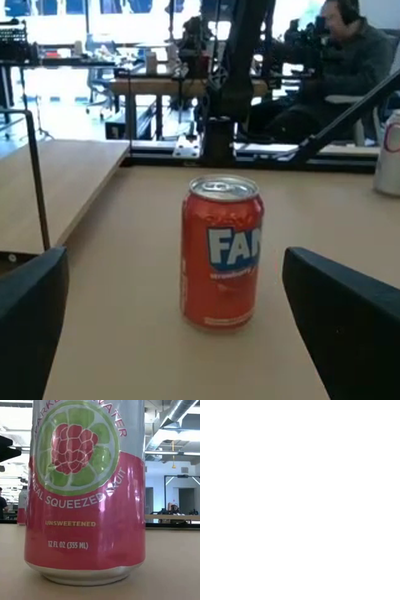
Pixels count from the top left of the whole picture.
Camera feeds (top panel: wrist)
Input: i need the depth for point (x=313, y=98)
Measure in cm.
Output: 212 cm, roughly.
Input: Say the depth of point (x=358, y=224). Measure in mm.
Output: 553 mm or so.
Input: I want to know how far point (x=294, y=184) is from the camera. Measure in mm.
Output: Roughly 685 mm from the viewpoint.
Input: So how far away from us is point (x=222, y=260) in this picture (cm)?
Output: Roughly 32 cm.
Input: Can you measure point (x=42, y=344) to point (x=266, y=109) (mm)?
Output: About 2110 mm, straight-line.
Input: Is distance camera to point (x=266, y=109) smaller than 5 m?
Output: Yep
